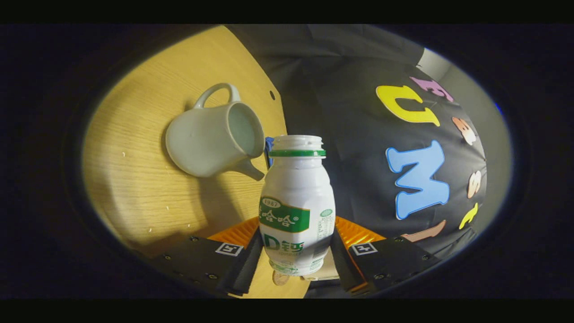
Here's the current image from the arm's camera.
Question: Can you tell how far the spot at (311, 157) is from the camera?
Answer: 3.5 inches.

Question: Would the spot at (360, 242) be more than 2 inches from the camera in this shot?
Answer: Yes.

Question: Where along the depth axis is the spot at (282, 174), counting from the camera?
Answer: 3.5 inches.

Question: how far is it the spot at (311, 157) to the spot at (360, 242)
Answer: 3.3 inches.

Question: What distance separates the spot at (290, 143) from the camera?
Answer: 3.5 inches.

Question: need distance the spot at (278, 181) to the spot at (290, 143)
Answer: 1.2 inches.

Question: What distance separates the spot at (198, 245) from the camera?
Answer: 2.4 inches.

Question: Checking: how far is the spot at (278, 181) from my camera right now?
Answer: 3.5 inches.

